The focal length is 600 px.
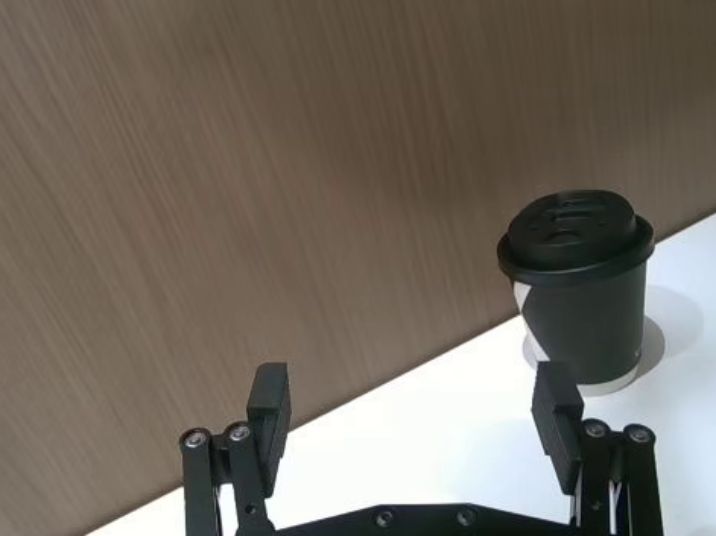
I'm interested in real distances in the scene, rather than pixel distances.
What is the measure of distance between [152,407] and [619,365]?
0.289 meters

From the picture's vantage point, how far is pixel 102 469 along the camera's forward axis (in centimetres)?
38.4

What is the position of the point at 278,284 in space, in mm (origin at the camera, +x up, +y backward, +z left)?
(-11, -390, 51)

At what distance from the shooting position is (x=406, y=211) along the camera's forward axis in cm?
40.8

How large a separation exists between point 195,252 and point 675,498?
0.956 feet

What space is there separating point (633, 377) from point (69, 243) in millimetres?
341

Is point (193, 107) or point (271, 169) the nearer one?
point (193, 107)

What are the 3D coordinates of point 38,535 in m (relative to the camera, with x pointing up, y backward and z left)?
(-0.166, -0.382, 0.198)

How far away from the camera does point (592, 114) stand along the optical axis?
0.441 m

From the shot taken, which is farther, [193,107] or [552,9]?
[552,9]

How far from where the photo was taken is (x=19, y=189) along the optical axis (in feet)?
1.042

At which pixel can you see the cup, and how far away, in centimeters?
(582, 287), 31.7 centimeters

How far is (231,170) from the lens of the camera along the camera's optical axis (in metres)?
0.356

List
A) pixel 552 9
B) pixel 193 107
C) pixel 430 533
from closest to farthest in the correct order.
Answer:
pixel 430 533
pixel 193 107
pixel 552 9

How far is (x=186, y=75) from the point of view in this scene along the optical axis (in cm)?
33.0

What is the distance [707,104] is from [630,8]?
0.122m

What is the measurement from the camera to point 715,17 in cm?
45.7

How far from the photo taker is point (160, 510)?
0.392 m
